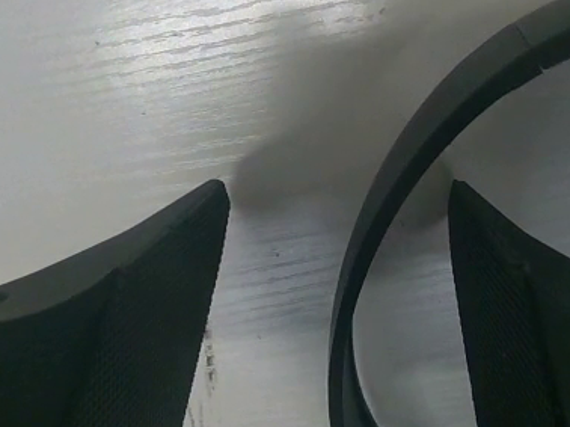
The distance from the gripper fingertips to the headband at [508, 53] is what?
5.5cm

